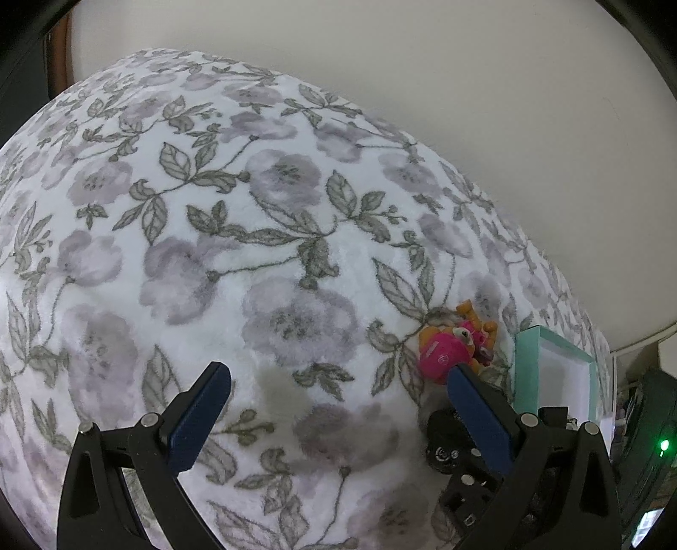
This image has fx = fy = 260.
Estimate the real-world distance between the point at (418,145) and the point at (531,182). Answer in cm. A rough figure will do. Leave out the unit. 18
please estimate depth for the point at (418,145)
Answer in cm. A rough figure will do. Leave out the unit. 30
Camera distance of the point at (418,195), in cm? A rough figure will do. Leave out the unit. 25
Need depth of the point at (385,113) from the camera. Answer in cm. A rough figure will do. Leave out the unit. 31
